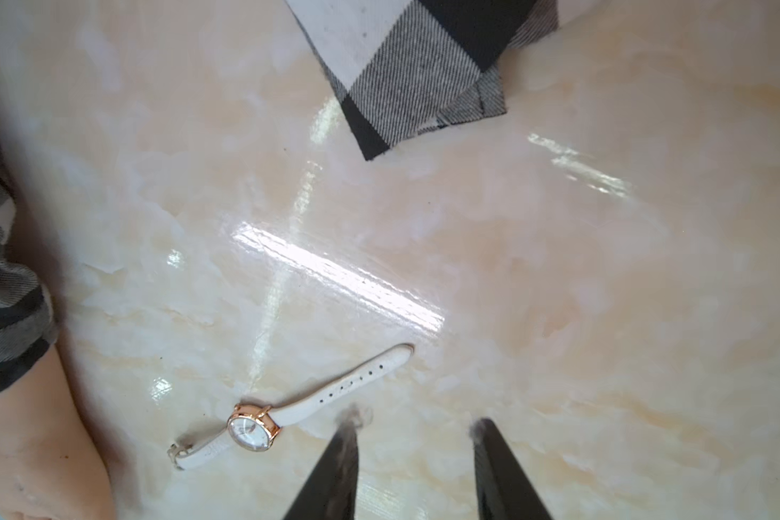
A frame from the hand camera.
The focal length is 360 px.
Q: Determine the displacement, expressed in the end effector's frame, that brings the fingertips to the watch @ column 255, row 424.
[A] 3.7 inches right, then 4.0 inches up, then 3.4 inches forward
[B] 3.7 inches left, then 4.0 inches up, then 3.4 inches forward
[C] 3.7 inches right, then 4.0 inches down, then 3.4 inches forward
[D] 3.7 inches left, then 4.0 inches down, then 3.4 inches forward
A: [D]
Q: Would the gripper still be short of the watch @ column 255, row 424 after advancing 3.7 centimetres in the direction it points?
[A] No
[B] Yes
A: [B]
